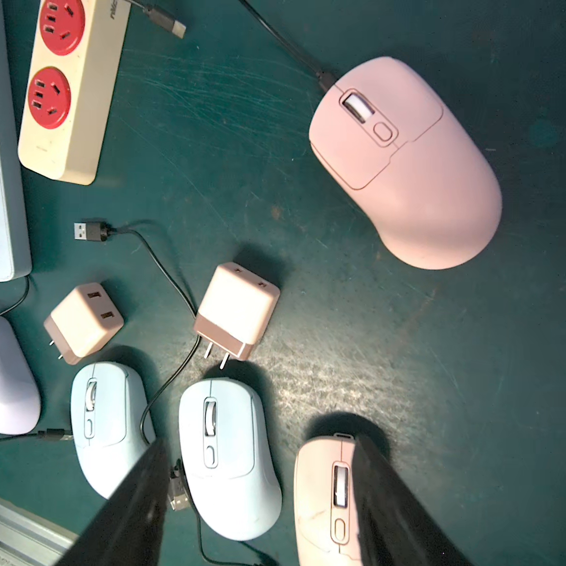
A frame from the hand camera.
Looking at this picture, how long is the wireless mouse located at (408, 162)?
108 mm
